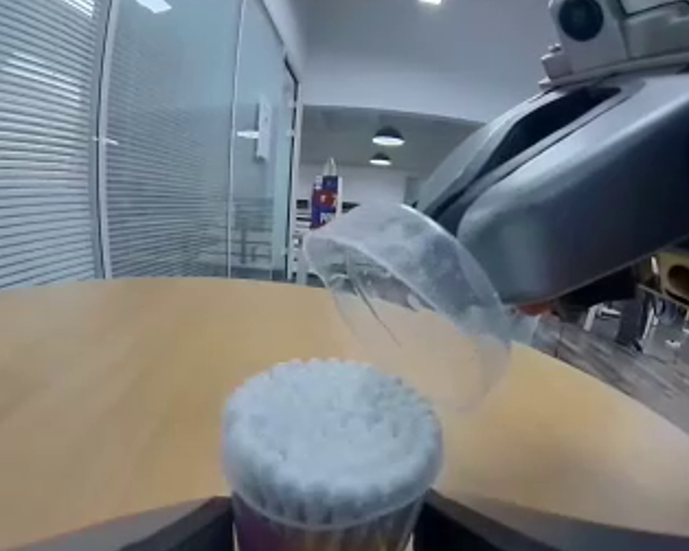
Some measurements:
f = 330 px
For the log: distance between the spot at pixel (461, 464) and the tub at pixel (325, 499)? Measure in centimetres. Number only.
13.9

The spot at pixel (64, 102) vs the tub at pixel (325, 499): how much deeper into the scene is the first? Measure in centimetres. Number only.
64.1

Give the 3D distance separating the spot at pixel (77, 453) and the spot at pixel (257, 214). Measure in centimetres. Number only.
262.7

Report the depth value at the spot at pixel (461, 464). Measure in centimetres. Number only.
15.8

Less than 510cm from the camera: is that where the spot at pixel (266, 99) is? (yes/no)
Yes

